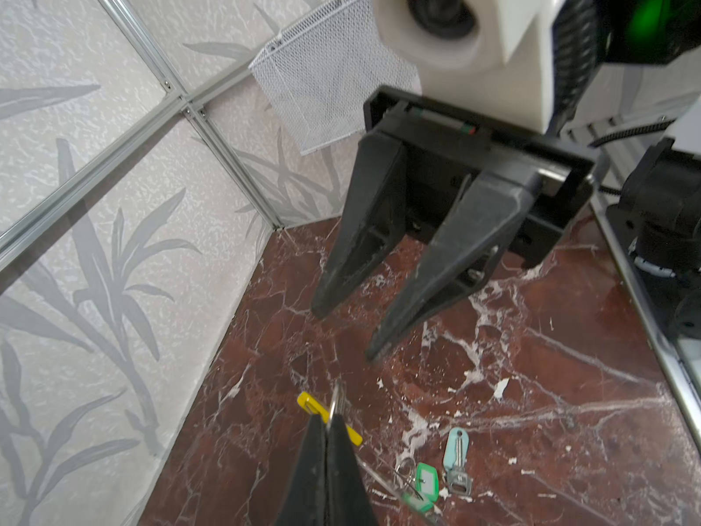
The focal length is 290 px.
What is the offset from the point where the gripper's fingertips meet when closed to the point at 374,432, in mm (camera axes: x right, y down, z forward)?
(40, 167, 314)

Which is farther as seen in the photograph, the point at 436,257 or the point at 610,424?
the point at 610,424

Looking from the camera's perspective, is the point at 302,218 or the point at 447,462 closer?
the point at 447,462

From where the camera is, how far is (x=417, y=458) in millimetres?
371

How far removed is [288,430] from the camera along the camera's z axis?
460 mm

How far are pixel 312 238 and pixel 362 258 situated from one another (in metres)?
0.622

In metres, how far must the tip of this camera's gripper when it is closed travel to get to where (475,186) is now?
0.097

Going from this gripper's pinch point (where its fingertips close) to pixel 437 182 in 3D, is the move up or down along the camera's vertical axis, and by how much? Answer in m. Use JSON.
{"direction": "up", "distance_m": 0.084}

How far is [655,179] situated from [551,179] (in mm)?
307

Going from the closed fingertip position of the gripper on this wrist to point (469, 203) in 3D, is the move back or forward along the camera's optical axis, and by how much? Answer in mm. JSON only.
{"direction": "forward", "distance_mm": 21}

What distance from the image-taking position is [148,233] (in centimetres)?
58.2

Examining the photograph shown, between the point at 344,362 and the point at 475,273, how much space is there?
0.391 m

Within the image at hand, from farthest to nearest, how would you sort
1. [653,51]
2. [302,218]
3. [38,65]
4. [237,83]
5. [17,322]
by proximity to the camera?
[302,218], [237,83], [38,65], [17,322], [653,51]

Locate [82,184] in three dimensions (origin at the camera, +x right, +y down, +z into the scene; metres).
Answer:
(-0.452, -0.124, 0.462)

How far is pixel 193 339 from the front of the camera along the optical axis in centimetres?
63.9

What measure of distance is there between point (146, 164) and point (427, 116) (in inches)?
26.23

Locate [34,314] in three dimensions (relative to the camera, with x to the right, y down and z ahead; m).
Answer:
(-0.483, 0.073, 0.414)

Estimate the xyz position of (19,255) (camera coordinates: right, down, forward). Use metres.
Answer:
(-0.497, -0.010, 0.405)

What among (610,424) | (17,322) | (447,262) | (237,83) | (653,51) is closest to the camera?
(447,262)

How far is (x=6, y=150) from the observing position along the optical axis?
40.6cm

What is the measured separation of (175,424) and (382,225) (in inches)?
25.71

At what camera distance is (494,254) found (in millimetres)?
131

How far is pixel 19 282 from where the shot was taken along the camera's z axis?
40.3 cm

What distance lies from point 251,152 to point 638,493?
853mm

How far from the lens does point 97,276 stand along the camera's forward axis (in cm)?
49.2

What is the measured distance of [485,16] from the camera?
7.3cm

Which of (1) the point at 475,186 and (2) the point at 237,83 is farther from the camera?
(2) the point at 237,83
